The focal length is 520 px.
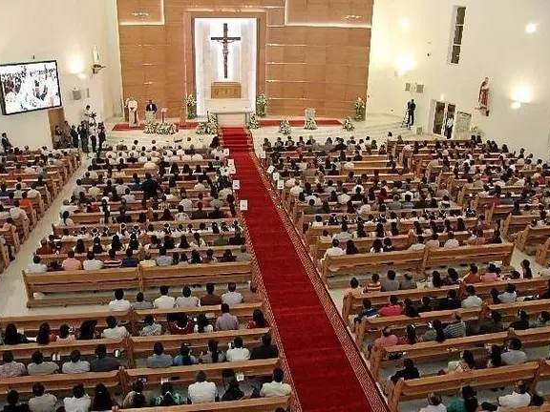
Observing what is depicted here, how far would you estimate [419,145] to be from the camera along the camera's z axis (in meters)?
18.0

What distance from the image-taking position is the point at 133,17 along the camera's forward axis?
75.3ft

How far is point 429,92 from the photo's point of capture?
2287 cm

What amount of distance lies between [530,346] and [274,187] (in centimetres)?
847

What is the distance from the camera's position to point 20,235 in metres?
11.5

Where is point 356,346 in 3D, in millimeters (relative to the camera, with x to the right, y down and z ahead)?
(1246, 2150, 8001)

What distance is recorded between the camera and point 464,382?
6582mm

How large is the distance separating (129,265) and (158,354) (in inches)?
110

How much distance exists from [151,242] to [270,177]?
607 cm

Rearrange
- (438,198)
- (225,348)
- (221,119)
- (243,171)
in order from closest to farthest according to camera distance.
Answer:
1. (225,348)
2. (438,198)
3. (243,171)
4. (221,119)

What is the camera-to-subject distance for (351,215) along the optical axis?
11718 millimetres

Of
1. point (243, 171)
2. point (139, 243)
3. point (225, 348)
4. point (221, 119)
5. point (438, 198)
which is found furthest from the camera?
point (221, 119)

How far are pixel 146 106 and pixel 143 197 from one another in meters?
11.7

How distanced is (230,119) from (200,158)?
267 inches

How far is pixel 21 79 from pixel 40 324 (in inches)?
465

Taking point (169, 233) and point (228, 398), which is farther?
point (169, 233)

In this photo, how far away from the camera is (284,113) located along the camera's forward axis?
25.4 meters

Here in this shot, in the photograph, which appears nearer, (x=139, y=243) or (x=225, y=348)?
(x=225, y=348)

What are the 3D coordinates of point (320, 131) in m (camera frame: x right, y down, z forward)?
(1.99, -3.28, 22.93)

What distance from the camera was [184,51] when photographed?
23.9 meters

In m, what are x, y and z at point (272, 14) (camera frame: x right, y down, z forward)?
(-0.11, -8.77, 23.95)

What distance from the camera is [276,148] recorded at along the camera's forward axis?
16924 mm

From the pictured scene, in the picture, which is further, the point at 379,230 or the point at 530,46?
the point at 530,46
